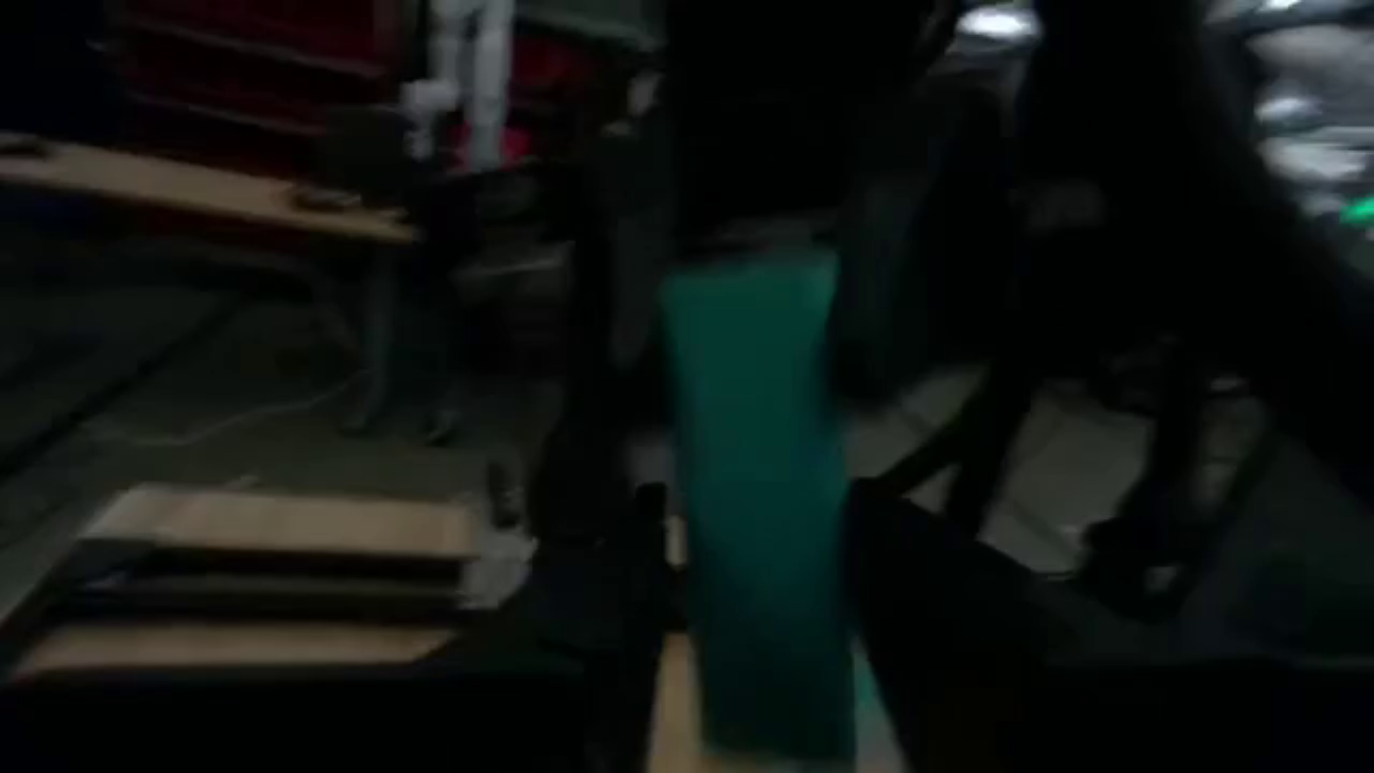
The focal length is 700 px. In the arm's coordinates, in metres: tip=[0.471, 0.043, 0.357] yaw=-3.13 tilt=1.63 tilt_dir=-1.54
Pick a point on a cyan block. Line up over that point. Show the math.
Cyan block: pixel (756, 516)
Where the gripper would land: (755, 514)
Error right in the picture ≈ -0.001 m
Error up in the picture ≈ -0.010 m
Picture right, in the arm's axes = (cos(yaw), sin(yaw)) = (cos(-3.13), sin(-3.13)) = (-1.000, -0.012)
Picture up, in the arm's axes = (-sin(yaw), cos(yaw)) = (0.012, -1.000)
Move = error right × picture right + error up × picture up = -0.001 × (-1.000, -0.012) + (-0.010) × (0.012, -1.000) = (0.001, 0.010) m
Target = tip + move = (0.471, 0.043) + (0.001, 0.010) = (0.472, 0.053) m
Length of the move = √(0.001² + 0.010²) = 0.010 m
Already lined up (within 0.02 m)? 0.010 < 0.02, so yes
